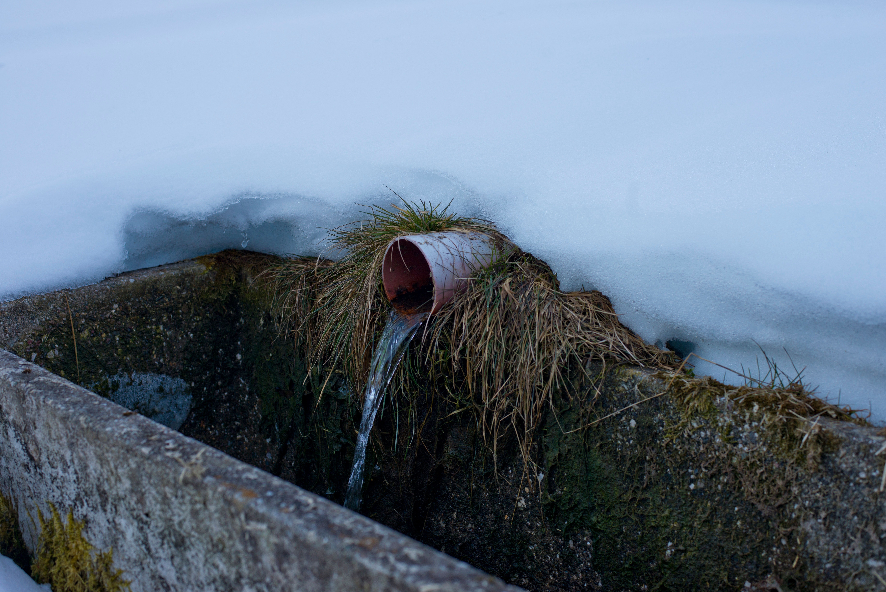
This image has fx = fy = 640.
Guess how far the white plastic pipe at column 432, row 267 is from the lens. Answer in cm. Format: JSON -> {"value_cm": 81.1}
How far away does the spot at pixel column 612, row 437 sit from the point where this was shot, in cm? Format: JSON -> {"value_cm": 76.6}
What's the depth to the pipe opening at column 408, row 278, in cm? Format: JSON -> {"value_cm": 92.3}
Depth estimate for the spot at pixel column 614, row 222, please. Answer in cm. Format: JSON -> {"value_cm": 81.8}
Work out how far the spot at pixel column 789, row 309 is from the camera's viewpoint. Answer in cm. Format: JSON -> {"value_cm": 70.6}
What's the distance from my viewpoint to the spot at pixel column 878, row 453, in cm? Format: JSON -> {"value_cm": 58.8}
